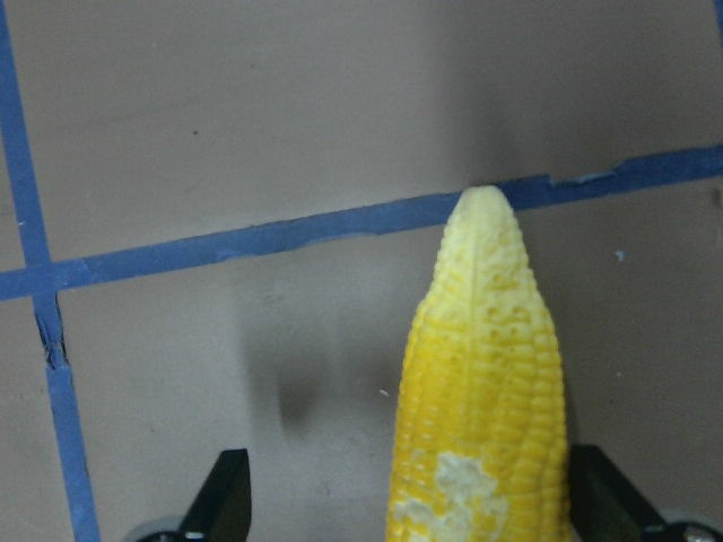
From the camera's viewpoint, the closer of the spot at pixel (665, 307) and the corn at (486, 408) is the corn at (486, 408).
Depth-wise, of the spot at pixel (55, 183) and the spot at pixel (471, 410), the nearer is the spot at pixel (471, 410).
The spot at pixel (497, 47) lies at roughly 16.5 cm from the camera.
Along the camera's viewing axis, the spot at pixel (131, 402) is 18.2 cm out.
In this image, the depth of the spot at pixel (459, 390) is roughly 13.1 cm.
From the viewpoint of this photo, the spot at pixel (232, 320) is 17.7 cm away.
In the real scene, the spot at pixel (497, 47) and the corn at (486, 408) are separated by 11.1 cm, point to point.
